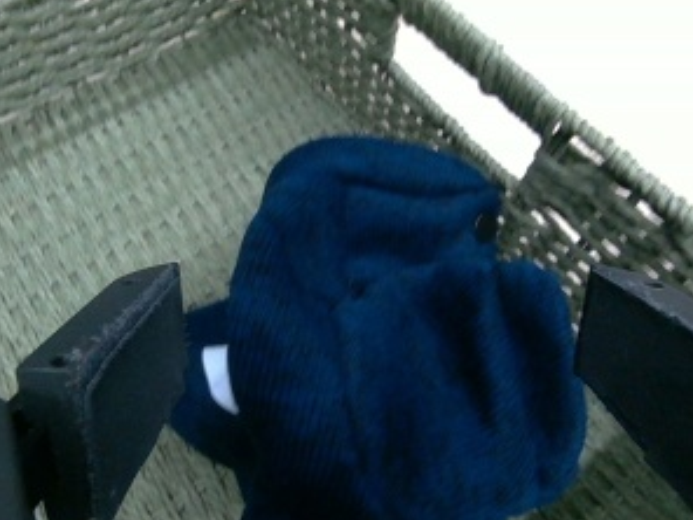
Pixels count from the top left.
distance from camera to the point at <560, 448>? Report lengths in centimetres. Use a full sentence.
The point at <560, 448> sits 14.2 centimetres from the camera.

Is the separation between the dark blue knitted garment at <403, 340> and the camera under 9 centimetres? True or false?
false

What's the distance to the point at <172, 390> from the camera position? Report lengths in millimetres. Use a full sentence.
The point at <172, 390> is at a depth of 89 millimetres.

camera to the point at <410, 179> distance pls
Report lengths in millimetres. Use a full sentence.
In camera coordinates, the point at <410, 179> has a depth of 176 millimetres.

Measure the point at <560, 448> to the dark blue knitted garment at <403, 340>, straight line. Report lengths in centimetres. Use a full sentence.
Measured point to point, the point at <560, 448> and the dark blue knitted garment at <403, 340> are 5.2 centimetres apart.

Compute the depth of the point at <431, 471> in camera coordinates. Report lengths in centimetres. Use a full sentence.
From the viewpoint of this photo, the point at <431, 471> is 13.3 centimetres away.

